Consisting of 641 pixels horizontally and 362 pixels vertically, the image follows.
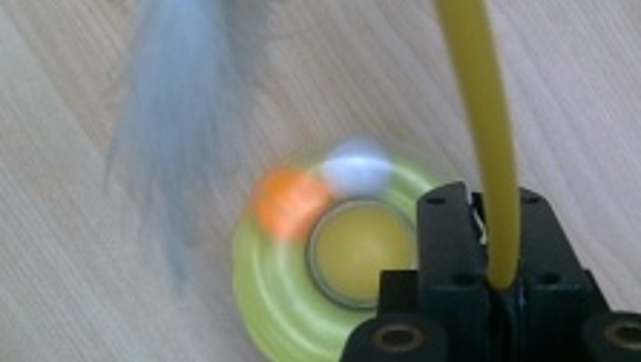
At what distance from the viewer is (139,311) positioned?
26.8 cm

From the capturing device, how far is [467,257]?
87 mm

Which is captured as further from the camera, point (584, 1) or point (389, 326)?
point (584, 1)

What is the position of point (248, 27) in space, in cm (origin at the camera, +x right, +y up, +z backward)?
(-2.9, 6.4, -27.1)

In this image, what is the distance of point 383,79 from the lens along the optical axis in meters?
0.272

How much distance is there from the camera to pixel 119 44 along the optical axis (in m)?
0.270

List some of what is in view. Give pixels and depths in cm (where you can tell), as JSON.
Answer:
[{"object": "white feather", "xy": [173, 87], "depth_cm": 27.1}, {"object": "orange ball", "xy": [283, 196]}, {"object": "wand", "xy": [472, 47]}]

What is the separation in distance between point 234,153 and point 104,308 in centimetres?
8.0

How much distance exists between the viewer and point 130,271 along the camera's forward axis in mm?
268

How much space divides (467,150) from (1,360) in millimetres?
206

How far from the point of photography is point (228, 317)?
0.881 ft

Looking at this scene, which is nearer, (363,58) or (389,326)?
(389,326)

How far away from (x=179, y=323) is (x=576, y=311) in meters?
0.215

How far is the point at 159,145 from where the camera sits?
270 millimetres

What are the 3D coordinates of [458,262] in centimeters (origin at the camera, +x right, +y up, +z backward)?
(1.9, -1.2, -8.6)

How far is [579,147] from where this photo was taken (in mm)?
273

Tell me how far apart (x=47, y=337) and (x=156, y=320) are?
41 mm
